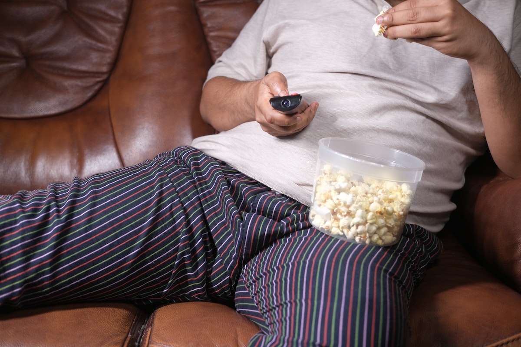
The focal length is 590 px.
[request] The plastic popcorn container — depth? Tell me briefly.
[reply] The plastic popcorn container sits about 88.7 centimetres away.
[request] The spot at pixel <427, 16> — depth? Tell me briefly.
[reply] The spot at pixel <427, 16> sits about 93.7 centimetres away.
[request] The black remote — depth? Tell me briefly.
[reply] The black remote sits about 97.7 centimetres away.
